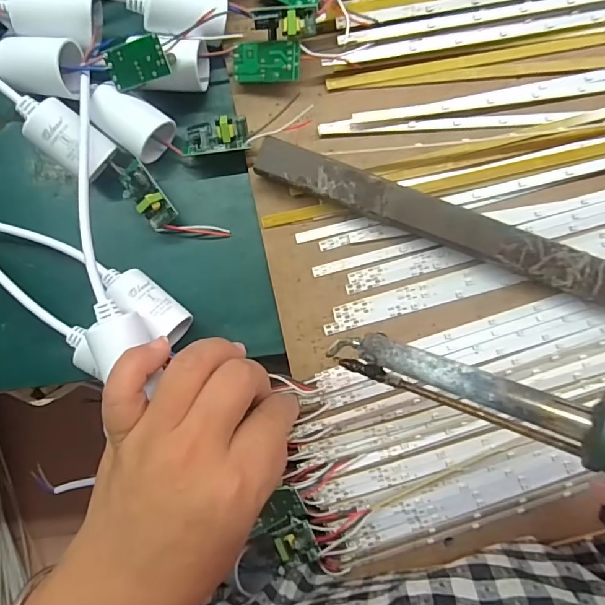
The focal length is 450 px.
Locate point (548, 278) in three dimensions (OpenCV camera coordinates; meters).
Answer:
(0.126, -0.014, 0.248)

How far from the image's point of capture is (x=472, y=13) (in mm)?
252

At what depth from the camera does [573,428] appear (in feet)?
0.549

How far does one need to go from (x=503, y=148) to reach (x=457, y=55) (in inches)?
2.33

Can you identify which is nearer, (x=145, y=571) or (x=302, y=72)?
(x=145, y=571)

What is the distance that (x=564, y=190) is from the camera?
0.262 meters

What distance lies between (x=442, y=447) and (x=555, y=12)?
0.817 ft

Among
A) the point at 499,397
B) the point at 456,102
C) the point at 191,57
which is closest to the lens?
the point at 499,397

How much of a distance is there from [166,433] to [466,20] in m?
0.267

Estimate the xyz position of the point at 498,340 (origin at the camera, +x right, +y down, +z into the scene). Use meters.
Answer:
(0.107, 0.020, 0.264)

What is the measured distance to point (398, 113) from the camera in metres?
0.256

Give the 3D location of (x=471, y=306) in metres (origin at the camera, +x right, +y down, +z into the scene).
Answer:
(0.093, 0.001, 0.264)

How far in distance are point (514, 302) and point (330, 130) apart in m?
0.141

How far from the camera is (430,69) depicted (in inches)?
10.29

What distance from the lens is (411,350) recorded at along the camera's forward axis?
192 millimetres

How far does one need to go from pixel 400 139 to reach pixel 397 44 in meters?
0.052

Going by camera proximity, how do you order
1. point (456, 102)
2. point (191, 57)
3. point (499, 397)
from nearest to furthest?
1. point (499, 397)
2. point (191, 57)
3. point (456, 102)

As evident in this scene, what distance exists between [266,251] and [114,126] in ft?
0.360

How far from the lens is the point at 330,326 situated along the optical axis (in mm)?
259

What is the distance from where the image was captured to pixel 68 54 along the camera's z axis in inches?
8.71

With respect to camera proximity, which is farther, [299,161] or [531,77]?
[531,77]

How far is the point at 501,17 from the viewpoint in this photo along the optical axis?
254 mm
